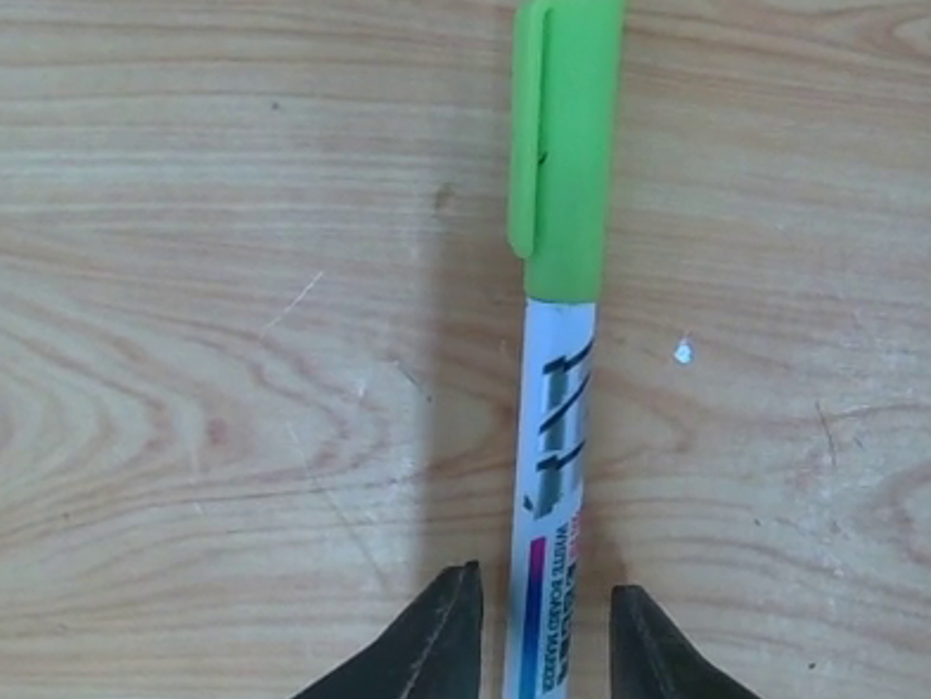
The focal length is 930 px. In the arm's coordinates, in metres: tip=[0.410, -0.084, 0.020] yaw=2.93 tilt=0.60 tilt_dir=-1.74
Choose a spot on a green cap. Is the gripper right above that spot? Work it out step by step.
Green cap: at (564, 29)
Going straight down, the gripper lands at: (540, 592)
Error right in the image ≈ 0.003 m
Error up in the image ≈ 0.081 m
Image right, in the arm's axes = (cos(yaw), sin(yaw)) = (cos(2.93), sin(2.93)) = (-0.978, 0.210)
Image up, in the arm's axes = (-sin(yaw), cos(yaw)) = (-0.210, -0.978)
Move = error right * image right + error up * image up = 0.003 * (-0.978, 0.210) + 0.081 * (-0.210, -0.978) = (-0.020, -0.079) m
New position = tip + move = (0.410, -0.084) + (-0.020, -0.079) = (0.390, -0.163) m
Length of the move = sqrt((-0.020)^2 + (-0.079)^2) = 0.081 m
Lined up (within 0.02 m)? 0.081 >= 0.02, so no
